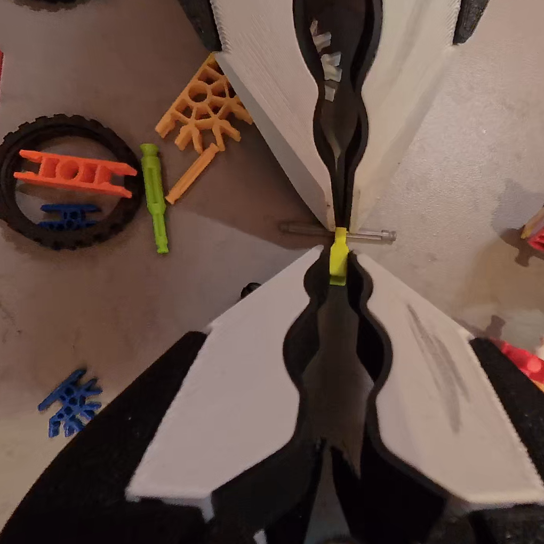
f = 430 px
I want to know how far the spot at 137,49 is from the camera.
Answer:
168 millimeters
Which has more distance from the camera: the spot at 109,430 or the spot at 454,109?
Answer:
The spot at 454,109
Q: distance between the spot at 254,199 and the spot at 305,104?
Answer:
49 millimeters
Which of these two is further from the camera: the spot at 367,81, the spot at 543,103?
Answer:
The spot at 543,103
Ranking the spot at 305,104 and the spot at 254,199 by distance from the camera, which comes out farther?
Answer:
The spot at 254,199
Find the real distance, not the image one, between the spot at 137,49 and the spot at 543,103.
Answer:
152 millimeters
